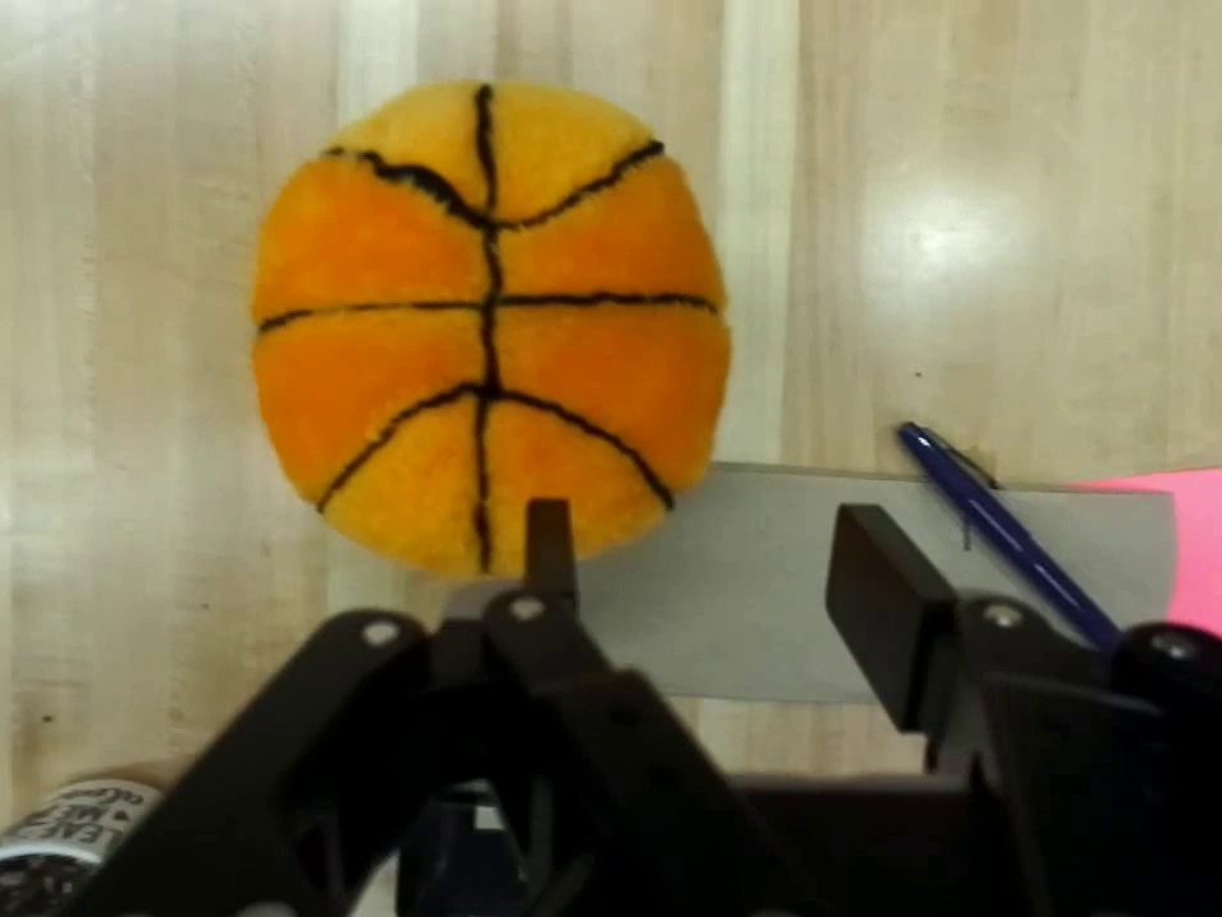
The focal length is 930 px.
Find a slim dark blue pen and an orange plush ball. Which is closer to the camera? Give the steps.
Slim dark blue pen: pixel (956, 482), depth ≈ 31.8 cm
Orange plush ball: pixel (493, 345), depth ≈ 21.7 cm
Compare the depths: 21.7 < 31.8
Closer to the camera: orange plush ball
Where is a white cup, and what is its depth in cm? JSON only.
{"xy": [74, 829], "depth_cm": 27.4}
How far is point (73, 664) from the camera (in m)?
0.317
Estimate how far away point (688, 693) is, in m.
0.326
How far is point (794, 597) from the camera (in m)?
0.326
